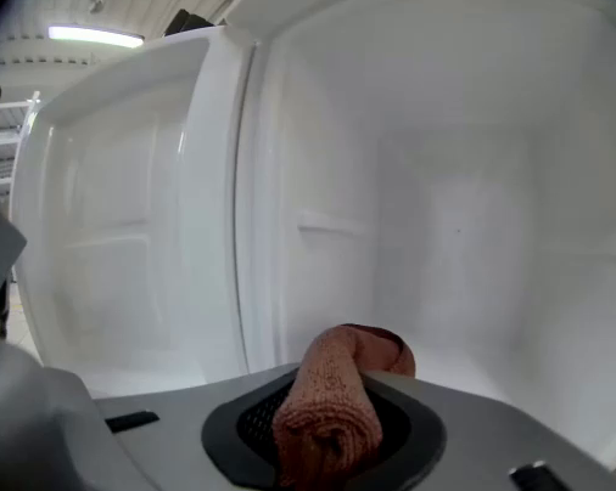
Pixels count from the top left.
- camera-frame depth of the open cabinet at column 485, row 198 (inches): 5.8
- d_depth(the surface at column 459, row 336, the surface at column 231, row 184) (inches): 2.0
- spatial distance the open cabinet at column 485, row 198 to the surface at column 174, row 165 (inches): 11.8
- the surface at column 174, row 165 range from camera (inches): 5.1
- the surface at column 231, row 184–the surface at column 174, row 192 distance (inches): 2.6
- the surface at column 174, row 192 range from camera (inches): 5.2
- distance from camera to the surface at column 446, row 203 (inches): 6.9
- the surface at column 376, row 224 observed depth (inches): 8.5
